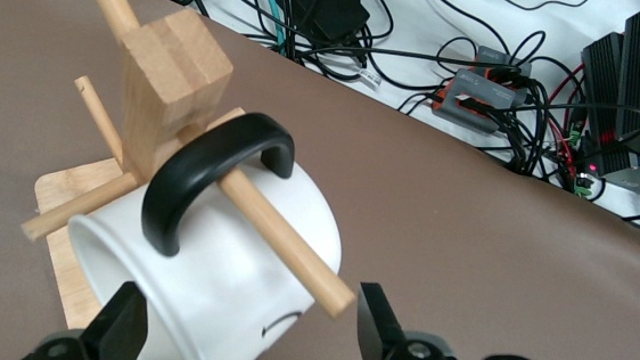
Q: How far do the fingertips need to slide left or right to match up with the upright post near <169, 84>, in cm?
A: Just about 2.1 cm to the left.
